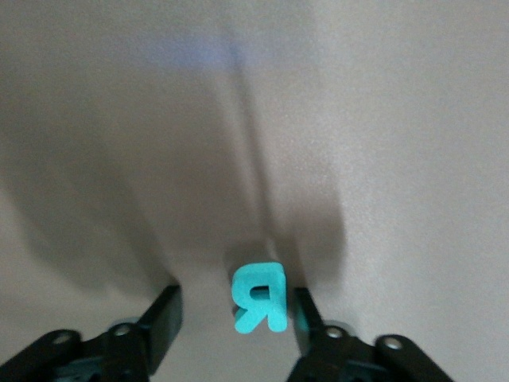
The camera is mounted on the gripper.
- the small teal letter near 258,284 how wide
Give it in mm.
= 24
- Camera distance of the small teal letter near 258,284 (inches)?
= 5.4
